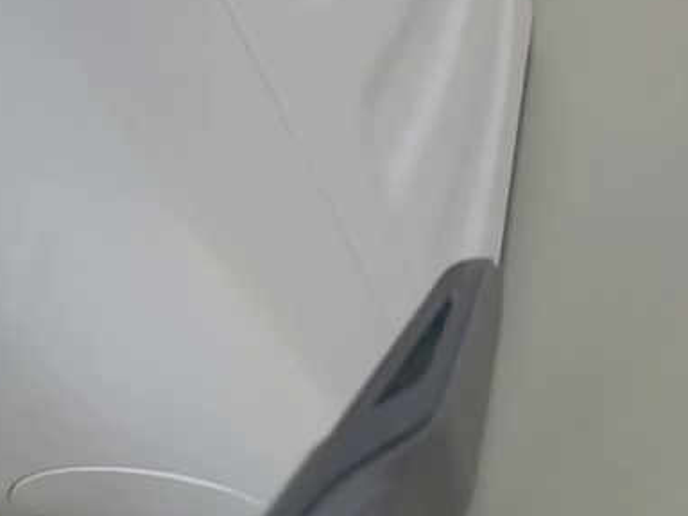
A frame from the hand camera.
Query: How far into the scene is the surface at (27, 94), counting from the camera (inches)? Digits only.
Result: 8
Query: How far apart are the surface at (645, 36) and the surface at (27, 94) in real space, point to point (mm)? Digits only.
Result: 503
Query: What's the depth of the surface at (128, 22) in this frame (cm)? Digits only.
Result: 20
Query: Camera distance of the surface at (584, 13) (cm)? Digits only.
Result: 65
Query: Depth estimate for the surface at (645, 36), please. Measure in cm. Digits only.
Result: 61
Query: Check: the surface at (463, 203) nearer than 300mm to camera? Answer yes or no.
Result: No.
